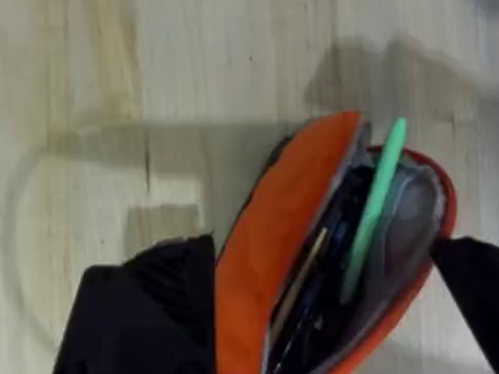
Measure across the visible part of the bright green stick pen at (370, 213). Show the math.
Physical span ≈ 11.3 cm
Edges: (341, 302), (402, 117)
Span in pixels = √((402 − 341)² + (302 − 117)²) = 195 px
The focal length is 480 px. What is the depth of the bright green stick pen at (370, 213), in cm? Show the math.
Depth = focal length × physical span ÷ span in pixels = 480 × 11.3 ÷ 195 = 27.8 cm
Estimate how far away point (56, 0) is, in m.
0.319
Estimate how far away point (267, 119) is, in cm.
32.4
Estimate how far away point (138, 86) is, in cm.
32.2
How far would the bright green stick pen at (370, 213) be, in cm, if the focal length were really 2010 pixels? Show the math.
Depth = focal length × physical span ÷ span in pixels = 2010 × 11.3 ÷ 195 = 116.5 cm
